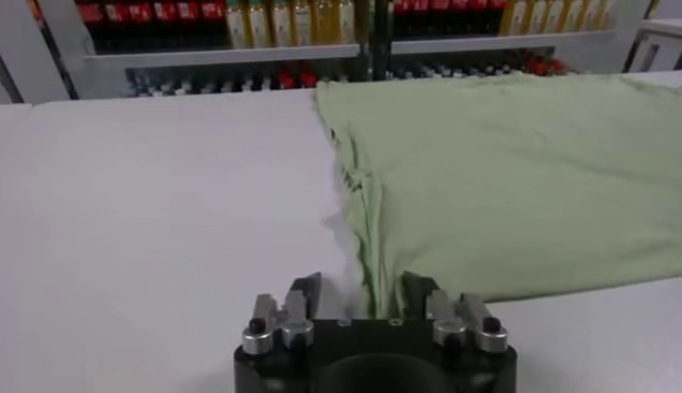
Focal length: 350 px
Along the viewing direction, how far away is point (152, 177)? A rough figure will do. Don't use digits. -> thirty-seven centimetres
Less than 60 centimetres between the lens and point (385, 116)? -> yes
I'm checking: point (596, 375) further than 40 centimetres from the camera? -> no
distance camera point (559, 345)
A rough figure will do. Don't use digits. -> twenty-one centimetres
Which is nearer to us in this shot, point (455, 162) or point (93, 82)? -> point (455, 162)
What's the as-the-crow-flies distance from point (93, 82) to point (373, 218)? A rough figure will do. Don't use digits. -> one hundred thirty-two centimetres
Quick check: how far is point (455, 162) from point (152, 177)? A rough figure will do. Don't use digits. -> thirty-two centimetres
